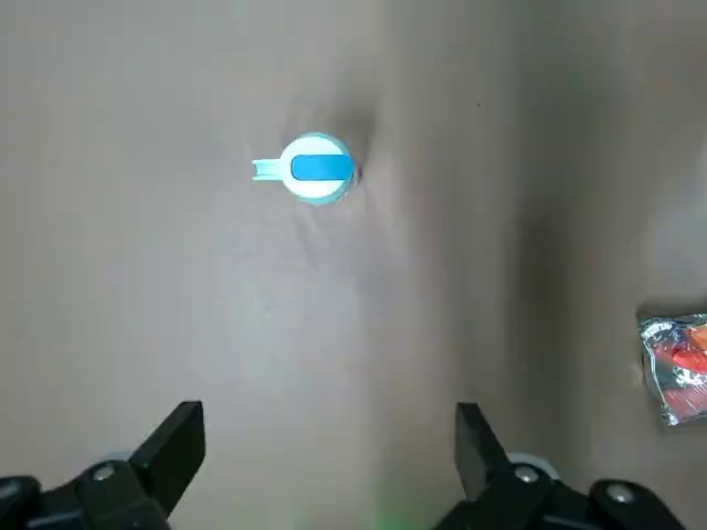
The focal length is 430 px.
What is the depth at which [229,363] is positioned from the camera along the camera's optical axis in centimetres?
62.0

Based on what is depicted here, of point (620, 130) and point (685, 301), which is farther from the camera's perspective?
point (685, 301)

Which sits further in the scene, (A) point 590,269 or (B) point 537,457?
(B) point 537,457

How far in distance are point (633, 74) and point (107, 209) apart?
71.0 centimetres

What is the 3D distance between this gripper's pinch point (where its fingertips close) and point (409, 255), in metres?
0.446

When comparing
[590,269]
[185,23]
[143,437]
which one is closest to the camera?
[185,23]

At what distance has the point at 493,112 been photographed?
1.805 ft

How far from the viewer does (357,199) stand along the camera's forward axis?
1.879 ft

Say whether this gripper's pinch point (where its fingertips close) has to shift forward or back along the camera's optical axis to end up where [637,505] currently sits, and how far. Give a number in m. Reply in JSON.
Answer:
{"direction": "back", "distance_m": 0.071}

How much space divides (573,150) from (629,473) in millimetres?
502

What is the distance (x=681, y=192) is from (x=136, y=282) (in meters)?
0.754

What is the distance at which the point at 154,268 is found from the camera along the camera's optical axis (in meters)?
0.592

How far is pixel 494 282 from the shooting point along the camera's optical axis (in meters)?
0.596

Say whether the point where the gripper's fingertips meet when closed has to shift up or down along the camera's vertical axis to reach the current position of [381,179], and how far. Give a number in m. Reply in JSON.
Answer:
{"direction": "up", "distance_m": 0.172}

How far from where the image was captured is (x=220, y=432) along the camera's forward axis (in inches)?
25.31

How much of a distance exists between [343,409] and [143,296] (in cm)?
32.9

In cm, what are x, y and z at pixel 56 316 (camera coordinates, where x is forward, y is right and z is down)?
(60.5, -42.5, 6.4)

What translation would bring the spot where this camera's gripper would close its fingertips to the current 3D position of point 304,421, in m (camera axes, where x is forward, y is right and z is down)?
(0.483, -0.068, 0.174)

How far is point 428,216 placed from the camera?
0.578 m

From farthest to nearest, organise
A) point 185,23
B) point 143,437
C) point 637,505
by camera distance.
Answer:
point 143,437
point 185,23
point 637,505

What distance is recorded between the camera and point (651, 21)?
529 mm

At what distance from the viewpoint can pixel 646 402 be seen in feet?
2.082

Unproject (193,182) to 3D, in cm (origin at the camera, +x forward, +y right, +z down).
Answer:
(56.8, -21.5, -11.8)

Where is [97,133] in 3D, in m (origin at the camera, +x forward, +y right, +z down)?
(0.554, -0.336, -0.180)

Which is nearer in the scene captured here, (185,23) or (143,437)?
(185,23)

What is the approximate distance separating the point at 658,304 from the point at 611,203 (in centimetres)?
16.5

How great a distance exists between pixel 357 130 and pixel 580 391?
0.495 metres
